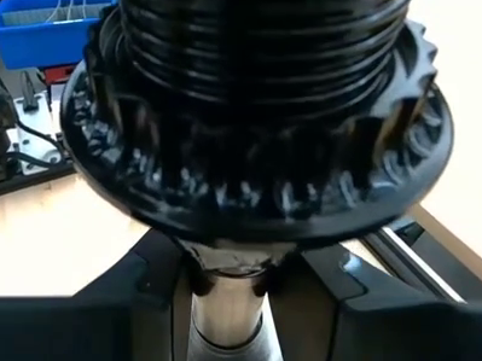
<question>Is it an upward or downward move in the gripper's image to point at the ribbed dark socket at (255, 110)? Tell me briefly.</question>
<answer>The answer is up.</answer>
